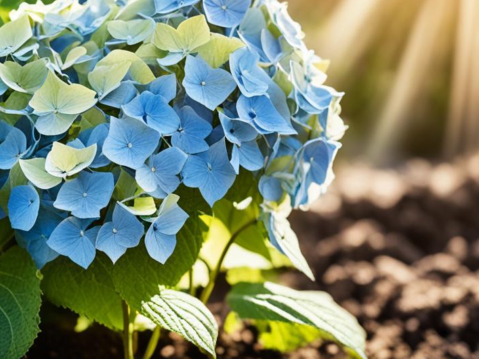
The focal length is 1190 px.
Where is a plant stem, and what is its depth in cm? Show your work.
Pixel: (221, 262)
Opposite edges: (200, 301), (255, 218)
Size in the image = sqrt((255 - 200)^2 + (301 - 218)^2) = 100 px
Actual size ≈ 4.5 cm
Distance = focal length * actual size / size in the image = 1190 * 4.5 / 100 = 53.5 cm
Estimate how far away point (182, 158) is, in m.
0.461
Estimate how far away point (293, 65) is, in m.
0.502
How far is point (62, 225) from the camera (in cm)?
45.7
